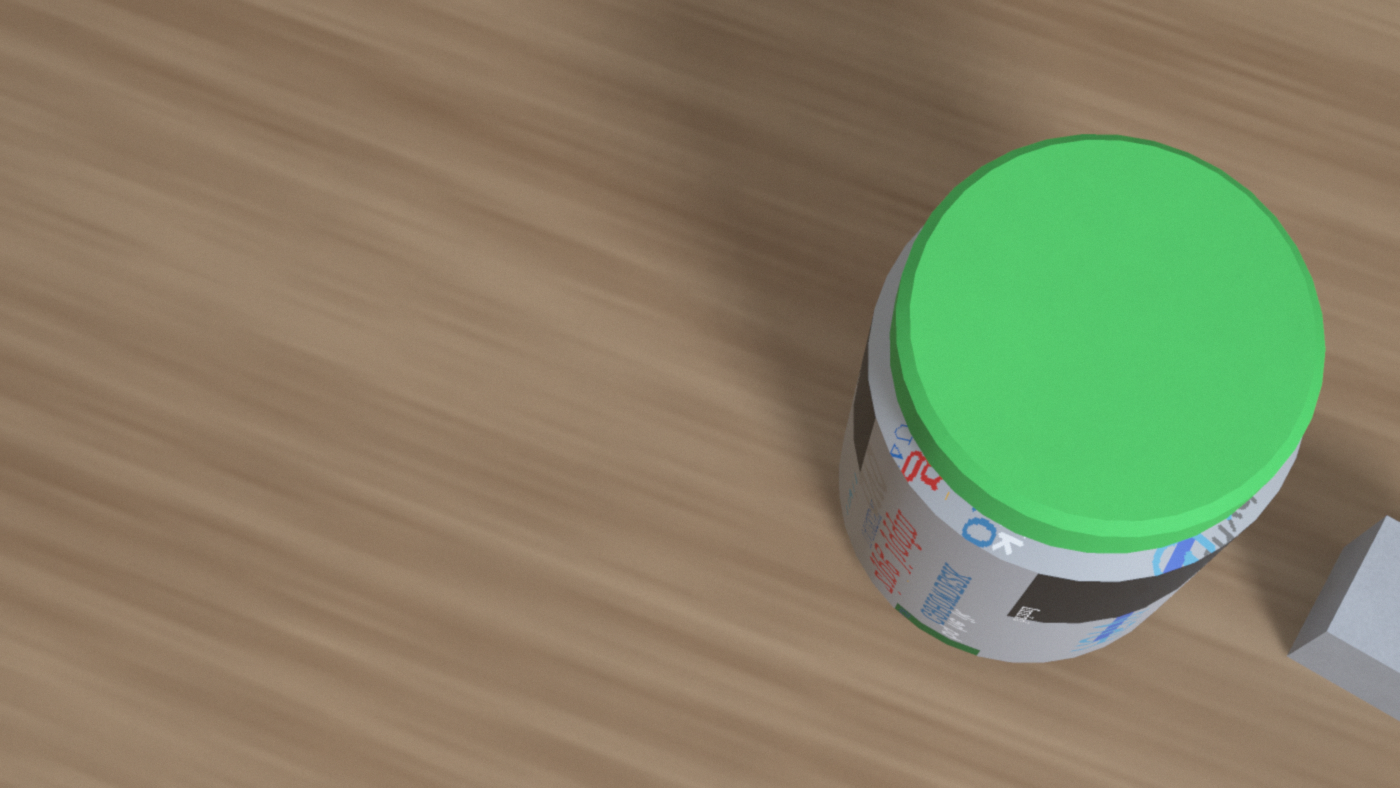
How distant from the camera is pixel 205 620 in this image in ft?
1.27

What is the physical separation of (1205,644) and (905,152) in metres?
0.12

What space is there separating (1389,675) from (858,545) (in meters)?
0.10

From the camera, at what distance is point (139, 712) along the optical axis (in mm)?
383

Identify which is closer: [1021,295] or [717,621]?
[1021,295]

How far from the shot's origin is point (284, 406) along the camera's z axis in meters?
0.40

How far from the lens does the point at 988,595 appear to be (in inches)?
13.15

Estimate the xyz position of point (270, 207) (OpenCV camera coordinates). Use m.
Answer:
(-0.092, -0.040, 0.416)

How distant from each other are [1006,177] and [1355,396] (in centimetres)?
13.3

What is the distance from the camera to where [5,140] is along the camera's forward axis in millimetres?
421

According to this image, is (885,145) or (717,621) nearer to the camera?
(717,621)

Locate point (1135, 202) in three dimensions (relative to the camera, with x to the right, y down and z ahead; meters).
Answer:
(0.069, -0.030, 0.308)

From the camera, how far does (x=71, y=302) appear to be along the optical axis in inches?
16.13

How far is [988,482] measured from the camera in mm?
295

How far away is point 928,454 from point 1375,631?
11.1 centimetres

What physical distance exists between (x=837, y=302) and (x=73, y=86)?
6.86 inches

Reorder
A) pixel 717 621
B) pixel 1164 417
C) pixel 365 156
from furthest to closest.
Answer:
pixel 365 156 > pixel 717 621 > pixel 1164 417

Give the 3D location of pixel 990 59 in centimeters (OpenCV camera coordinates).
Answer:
(6.4, -7.4, 42.7)

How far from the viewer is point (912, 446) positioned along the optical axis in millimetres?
313

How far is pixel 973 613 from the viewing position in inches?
13.76

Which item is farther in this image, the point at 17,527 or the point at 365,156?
the point at 365,156

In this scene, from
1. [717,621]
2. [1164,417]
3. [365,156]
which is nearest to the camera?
[1164,417]
